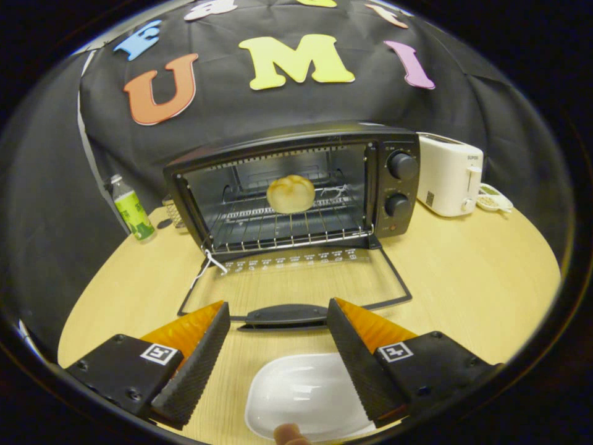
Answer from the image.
<question>Give me the depth of point (367, 251). I need it in cm. Leave out the unit.</question>
<answer>29.7</answer>
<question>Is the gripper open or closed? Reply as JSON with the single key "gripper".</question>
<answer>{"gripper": "open"}</answer>
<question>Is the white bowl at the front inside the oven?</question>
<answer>No, it's on the table.</answer>
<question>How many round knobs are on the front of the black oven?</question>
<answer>There are two round knobs on the front of the oven.</answer>
<question>Point (257, 264) vs point (338, 172), which is nearer the lens?</question>
<answer>point (257, 264)</answer>
<question>Quick one: depth of the black toaster oven at (398, 185)? I need it in cm. Leave out the unit.</question>
<answer>23.5</answer>
